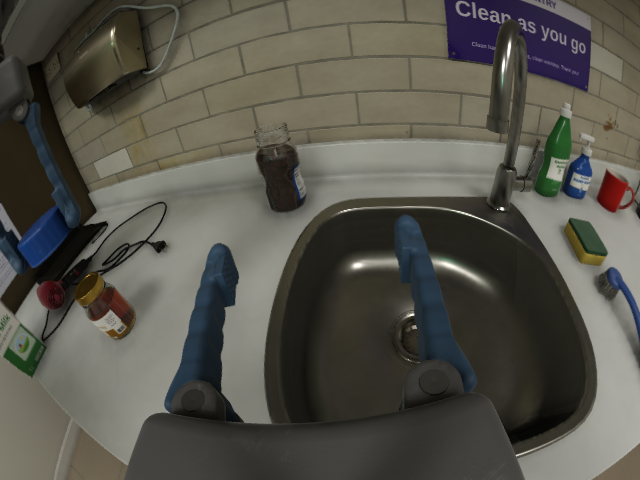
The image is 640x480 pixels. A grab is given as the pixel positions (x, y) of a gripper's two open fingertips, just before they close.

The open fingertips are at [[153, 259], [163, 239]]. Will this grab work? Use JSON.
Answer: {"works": true}

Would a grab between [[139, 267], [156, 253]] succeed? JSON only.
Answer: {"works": false, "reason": "finger_hits_object"}

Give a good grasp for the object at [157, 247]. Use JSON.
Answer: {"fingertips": [[151, 252], [169, 240]]}

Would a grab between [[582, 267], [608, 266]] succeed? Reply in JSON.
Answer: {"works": false, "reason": "slips"}

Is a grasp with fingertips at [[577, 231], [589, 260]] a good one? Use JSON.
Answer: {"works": false, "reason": "too_narrow"}

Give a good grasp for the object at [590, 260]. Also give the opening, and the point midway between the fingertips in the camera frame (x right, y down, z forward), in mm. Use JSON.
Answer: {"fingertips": [[573, 252], [605, 265]], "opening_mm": 86, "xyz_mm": [474, 34, 255]}

